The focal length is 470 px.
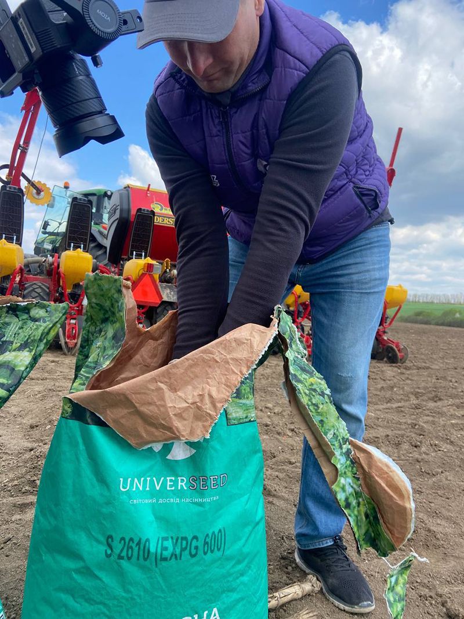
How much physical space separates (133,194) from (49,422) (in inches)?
167

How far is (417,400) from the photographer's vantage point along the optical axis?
4172mm

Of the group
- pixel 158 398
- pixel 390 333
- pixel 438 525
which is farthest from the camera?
pixel 390 333

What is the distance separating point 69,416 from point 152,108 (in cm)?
84

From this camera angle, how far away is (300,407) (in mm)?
1010

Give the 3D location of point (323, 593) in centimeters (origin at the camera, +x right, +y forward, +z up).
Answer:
(28, 141, -86)

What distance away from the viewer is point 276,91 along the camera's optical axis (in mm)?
1075

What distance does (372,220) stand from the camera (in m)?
1.38

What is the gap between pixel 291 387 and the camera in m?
1.02

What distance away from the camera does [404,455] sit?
274 centimetres

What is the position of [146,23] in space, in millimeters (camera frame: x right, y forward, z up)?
(-179, 973, 598)

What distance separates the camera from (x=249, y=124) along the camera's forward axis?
3.66ft

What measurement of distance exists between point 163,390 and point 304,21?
37.3 inches

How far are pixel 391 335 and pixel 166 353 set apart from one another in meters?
11.4

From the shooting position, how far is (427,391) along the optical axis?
455 cm

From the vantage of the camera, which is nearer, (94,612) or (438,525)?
(94,612)

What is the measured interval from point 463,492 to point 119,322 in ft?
6.61

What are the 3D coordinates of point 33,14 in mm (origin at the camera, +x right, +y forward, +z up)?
(-675, 1586, 1007)

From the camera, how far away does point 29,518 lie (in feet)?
5.48

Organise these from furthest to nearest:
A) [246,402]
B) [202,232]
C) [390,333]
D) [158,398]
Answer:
[390,333] → [202,232] → [246,402] → [158,398]

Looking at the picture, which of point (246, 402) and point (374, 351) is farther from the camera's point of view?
point (374, 351)

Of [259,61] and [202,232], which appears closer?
[259,61]

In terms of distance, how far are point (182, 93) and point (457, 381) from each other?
16.4 ft
